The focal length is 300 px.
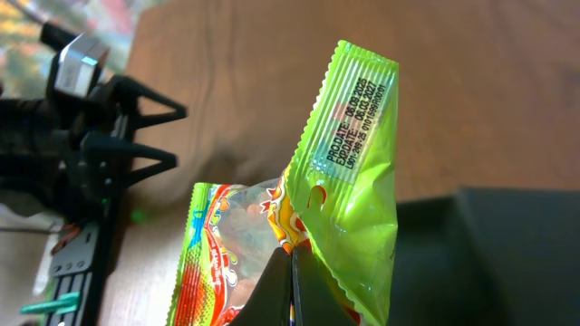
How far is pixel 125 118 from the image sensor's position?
0.365 metres

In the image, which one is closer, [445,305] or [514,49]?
[445,305]

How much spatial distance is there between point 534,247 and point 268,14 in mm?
559

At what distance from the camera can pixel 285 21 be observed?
0.561 meters

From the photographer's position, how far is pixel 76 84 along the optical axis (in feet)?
0.828

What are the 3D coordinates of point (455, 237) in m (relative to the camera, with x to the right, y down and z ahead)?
(0.160, 0.072, 0.278)

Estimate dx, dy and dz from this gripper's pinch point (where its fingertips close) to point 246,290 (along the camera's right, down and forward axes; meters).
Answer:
(-0.015, 0.013, 0.014)

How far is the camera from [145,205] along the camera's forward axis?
44.1 centimetres

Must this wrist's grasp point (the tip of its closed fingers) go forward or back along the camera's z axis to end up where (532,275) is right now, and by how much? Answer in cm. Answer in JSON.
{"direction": "forward", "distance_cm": 12.3}

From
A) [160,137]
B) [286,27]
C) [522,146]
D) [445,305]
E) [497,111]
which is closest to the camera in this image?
[445,305]

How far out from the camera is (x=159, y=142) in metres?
0.499

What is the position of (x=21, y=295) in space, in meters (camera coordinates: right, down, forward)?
(-0.376, 0.189, 0.412)

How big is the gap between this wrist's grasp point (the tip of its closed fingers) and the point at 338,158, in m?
0.043

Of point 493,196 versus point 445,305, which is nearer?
point 493,196

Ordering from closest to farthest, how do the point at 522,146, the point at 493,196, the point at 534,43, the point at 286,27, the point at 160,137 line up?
the point at 493,196
the point at 522,146
the point at 534,43
the point at 160,137
the point at 286,27

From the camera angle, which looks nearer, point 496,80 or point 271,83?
point 496,80

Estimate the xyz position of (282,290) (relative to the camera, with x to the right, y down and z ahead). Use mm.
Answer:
(-1, 29, 65)

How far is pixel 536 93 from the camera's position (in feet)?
1.162

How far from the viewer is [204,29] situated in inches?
24.74

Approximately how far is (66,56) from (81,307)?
0.308 metres

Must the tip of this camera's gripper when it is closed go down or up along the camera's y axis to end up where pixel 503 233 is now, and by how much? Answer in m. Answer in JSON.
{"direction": "down", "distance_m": 0.022}

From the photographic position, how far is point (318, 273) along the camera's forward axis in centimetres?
7.2

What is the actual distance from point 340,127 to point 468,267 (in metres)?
0.248

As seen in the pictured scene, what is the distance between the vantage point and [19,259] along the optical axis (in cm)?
44.4

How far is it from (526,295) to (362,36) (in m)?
0.409

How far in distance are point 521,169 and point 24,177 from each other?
21.23 inches

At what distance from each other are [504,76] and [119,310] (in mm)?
579
